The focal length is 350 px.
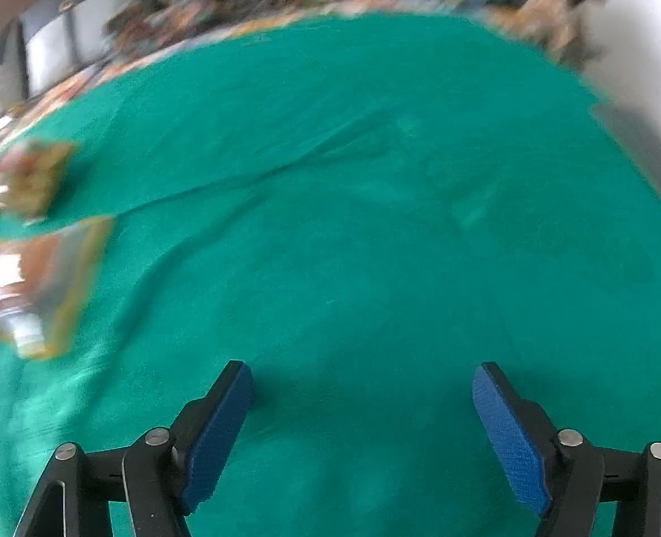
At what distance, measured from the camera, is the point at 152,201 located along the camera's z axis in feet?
0.75

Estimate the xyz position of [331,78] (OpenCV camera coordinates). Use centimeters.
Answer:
(-0.2, -18.7, 30.4)

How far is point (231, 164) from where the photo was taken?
9.39 inches

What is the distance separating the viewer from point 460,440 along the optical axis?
0.12 meters

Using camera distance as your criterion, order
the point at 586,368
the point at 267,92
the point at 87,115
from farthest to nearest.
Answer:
the point at 87,115
the point at 267,92
the point at 586,368

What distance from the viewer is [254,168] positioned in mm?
232

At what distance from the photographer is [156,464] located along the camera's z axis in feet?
0.20

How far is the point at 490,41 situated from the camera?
0.36 meters

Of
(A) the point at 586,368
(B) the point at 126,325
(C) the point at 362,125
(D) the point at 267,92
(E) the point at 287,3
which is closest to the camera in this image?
(A) the point at 586,368

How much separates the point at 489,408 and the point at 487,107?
0.841 ft

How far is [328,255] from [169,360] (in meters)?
0.10

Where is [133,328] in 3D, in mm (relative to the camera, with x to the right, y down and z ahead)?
(-110, 32, 168)

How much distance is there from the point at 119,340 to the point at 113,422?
46 mm

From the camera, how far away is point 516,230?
175mm

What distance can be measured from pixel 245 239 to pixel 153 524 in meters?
0.16

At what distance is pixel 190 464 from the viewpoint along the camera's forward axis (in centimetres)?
6.5

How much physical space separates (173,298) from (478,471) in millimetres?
172

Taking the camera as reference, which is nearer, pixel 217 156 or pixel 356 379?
pixel 356 379

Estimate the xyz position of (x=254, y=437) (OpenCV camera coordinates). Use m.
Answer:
(-0.033, 0.071, 0.132)

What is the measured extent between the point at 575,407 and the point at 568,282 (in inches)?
2.67

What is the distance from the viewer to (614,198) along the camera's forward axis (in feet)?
0.60

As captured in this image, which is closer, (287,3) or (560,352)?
(560,352)

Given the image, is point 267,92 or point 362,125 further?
point 267,92
